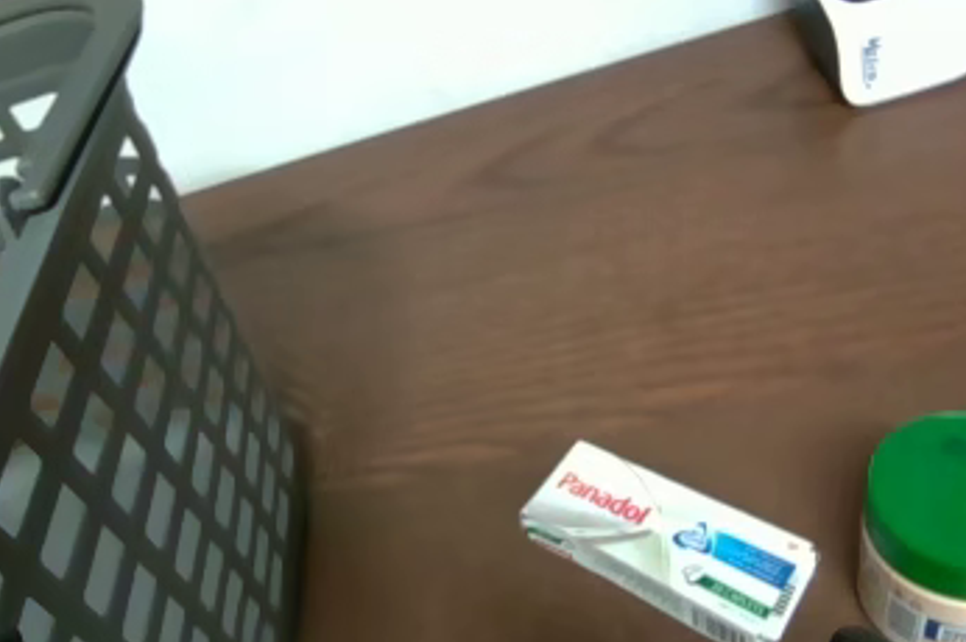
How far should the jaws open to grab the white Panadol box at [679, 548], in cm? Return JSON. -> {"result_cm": 5.0}
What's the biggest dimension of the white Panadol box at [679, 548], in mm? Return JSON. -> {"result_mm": 121}
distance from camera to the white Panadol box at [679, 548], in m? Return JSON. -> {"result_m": 0.388}
